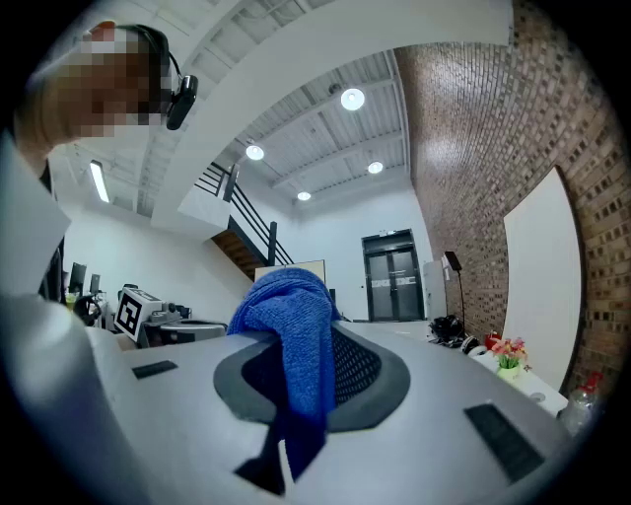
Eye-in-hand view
The spot at (294, 253) closer than the spot at (265, 214)? No
Figure out whether the spot at (402, 263) or the spot at (262, 181) is nearer the camera. Use a full sentence. Between the spot at (262, 181) and the spot at (402, 263), the one that comes first in depth is the spot at (402, 263).
Find the real distance, not the image one, between the spot at (420, 217) and the spot at (400, 247). Round it. Use a full sentence. The real-world distance between the spot at (420, 217) and the spot at (400, 247) is approximately 1.4 metres.
The spot at (294, 253) from the spot at (377, 297), distance? Round it. Use a full sentence. The vector from the spot at (294, 253) to the spot at (377, 297) has a length of 4.1 metres.
What is the distance between the camera and the spot at (400, 247)? Round it. Use a full sentence. The estimated depth of the spot at (400, 247) from the camera is 5.1 metres.
is the spot at (377, 297) closer than 9 metres to the camera Yes
Tell me the distance from the viewpoint to the spot at (420, 217). Round it. Use a full sentence. Seen from the camera, the spot at (420, 217) lies at a depth of 4.8 metres.
